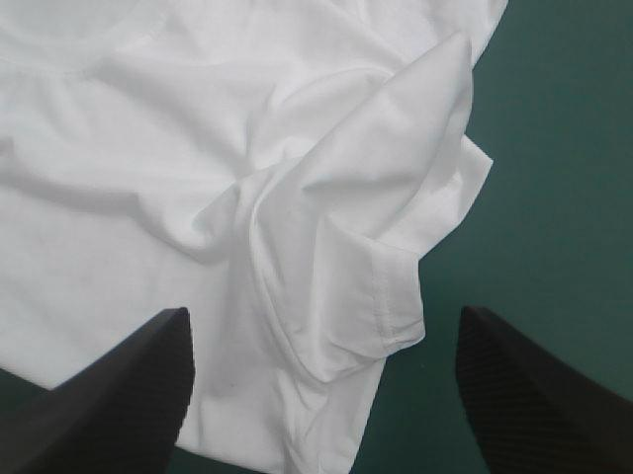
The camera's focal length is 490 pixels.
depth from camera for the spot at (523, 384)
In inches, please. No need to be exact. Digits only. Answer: 3
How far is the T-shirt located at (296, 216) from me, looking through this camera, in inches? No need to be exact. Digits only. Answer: 9
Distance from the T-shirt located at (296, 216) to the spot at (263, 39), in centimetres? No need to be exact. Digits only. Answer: 13
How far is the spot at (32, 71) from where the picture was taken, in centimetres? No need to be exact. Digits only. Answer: 33
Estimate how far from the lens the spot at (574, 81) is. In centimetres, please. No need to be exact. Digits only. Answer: 27
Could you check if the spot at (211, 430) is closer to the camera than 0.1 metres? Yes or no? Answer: No.
